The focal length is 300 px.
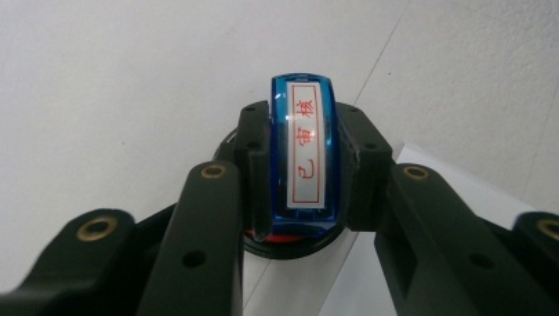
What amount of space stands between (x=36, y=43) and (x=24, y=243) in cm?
12.3

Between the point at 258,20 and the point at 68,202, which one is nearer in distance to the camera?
the point at 68,202

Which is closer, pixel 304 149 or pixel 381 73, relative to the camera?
pixel 304 149

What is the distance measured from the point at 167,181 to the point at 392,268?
4.53 inches

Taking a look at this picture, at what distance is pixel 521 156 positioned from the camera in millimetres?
149

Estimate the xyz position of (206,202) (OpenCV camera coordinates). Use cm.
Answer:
(-1.7, 1.0, 6.8)

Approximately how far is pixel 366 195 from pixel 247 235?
6.1 cm

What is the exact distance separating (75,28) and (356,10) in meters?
0.18

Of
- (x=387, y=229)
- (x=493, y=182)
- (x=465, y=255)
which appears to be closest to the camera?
(x=465, y=255)

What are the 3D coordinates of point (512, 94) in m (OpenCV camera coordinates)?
(0.126, -0.034, 0.161)

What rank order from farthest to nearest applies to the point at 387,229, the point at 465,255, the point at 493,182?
the point at 493,182, the point at 387,229, the point at 465,255

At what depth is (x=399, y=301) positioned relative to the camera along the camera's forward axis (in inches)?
2.95

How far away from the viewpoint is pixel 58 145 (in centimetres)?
16.1

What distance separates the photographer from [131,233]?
0.202 feet

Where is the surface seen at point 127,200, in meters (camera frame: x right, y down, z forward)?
(-0.076, 0.021, 0.149)

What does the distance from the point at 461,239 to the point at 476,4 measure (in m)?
0.19

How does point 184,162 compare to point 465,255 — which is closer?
point 465,255

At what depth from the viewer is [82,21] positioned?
189 millimetres

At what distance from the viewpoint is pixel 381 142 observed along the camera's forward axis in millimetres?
88

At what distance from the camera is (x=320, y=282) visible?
0.13 metres

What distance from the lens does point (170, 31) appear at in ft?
0.60

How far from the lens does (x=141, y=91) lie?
0.17 m

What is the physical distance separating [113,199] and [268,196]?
100 millimetres
